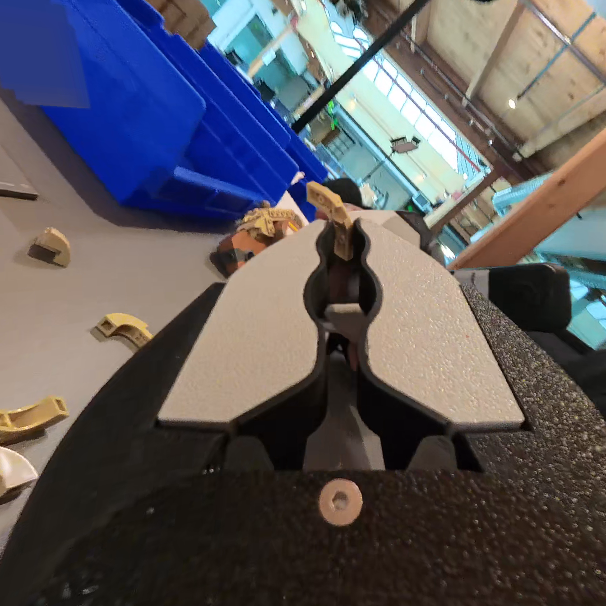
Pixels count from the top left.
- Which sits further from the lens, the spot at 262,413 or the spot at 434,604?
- the spot at 262,413
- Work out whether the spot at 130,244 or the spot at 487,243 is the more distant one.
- the spot at 487,243
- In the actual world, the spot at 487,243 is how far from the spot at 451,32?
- 4446 millimetres
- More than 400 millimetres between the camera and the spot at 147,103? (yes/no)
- no
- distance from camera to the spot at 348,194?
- 256 millimetres
